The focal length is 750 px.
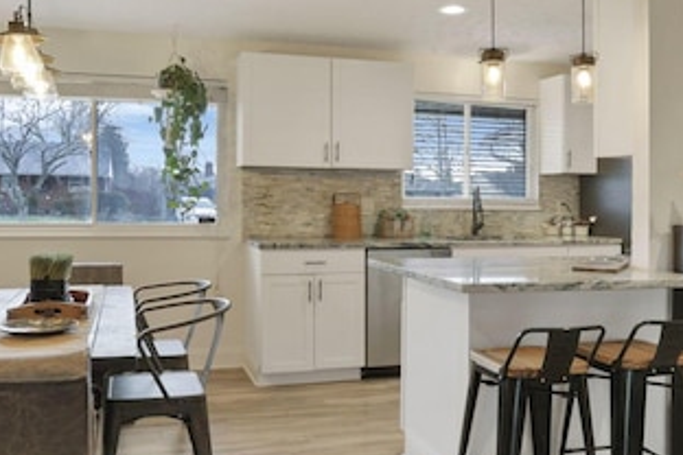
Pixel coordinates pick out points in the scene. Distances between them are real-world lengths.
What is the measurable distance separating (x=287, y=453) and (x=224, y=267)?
6.32 ft

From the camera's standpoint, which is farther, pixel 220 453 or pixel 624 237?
pixel 624 237

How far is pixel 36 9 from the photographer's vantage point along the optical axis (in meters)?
4.34

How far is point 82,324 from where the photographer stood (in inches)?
104

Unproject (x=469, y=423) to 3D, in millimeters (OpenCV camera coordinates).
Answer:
(458, 700, 2685)

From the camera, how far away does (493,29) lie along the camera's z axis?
467 centimetres

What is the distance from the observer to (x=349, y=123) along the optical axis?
5.08 meters

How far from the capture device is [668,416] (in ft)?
9.98

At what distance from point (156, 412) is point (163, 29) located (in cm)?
292

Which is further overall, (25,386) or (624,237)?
(624,237)

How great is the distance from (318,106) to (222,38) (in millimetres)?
802

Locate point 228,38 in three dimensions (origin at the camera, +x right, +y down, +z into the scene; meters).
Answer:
(-0.76, -1.28, 5.04)

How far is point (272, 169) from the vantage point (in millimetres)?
5223

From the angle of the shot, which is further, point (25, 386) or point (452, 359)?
point (452, 359)

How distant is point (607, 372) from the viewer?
2554mm

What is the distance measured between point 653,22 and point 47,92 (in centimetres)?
253

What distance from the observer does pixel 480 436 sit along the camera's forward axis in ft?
9.24

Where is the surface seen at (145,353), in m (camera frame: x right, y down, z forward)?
(-0.75, 0.48, 2.86)

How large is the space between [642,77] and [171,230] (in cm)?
318

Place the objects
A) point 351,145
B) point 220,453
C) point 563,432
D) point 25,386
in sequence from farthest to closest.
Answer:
point 351,145 → point 220,453 → point 563,432 → point 25,386

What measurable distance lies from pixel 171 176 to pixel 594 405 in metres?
3.05

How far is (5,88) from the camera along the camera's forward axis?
478cm

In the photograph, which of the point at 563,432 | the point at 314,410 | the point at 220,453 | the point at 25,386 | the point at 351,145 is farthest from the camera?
the point at 351,145
